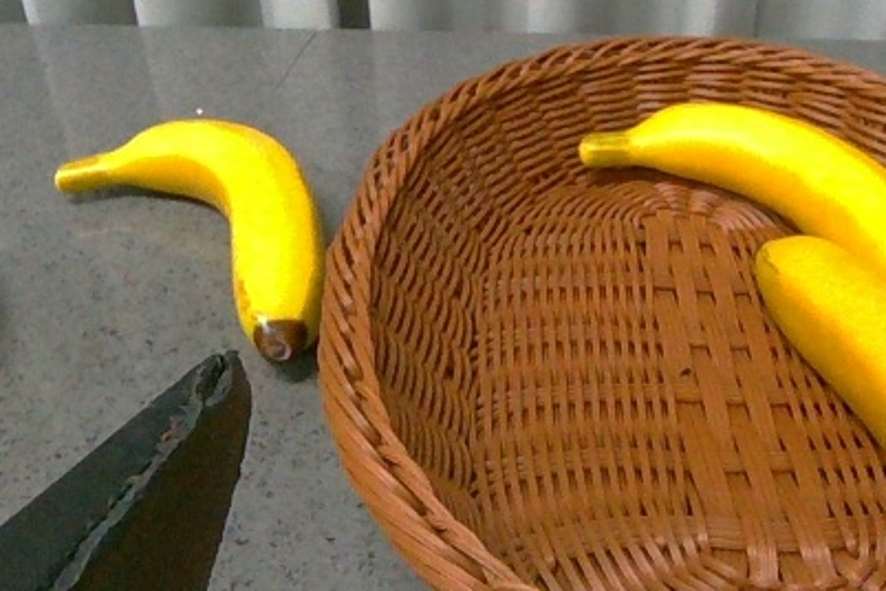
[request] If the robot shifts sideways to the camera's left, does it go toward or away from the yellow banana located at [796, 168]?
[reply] away from
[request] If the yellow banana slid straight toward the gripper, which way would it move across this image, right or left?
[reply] left
